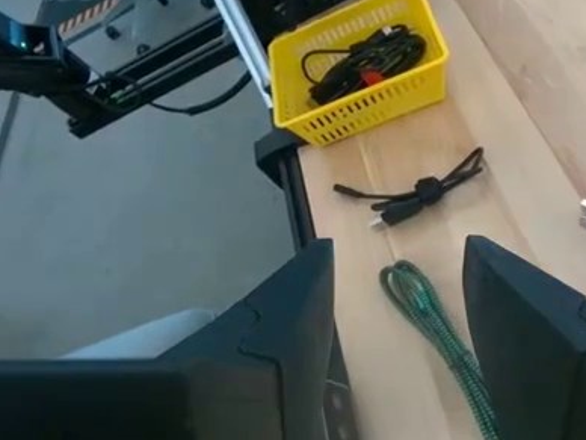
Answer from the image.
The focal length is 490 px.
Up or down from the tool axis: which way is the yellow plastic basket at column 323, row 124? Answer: down
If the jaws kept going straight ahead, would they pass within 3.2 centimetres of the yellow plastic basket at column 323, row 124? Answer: nope
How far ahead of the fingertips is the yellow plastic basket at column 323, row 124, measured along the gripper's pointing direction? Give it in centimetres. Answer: approximately 31.6 centimetres
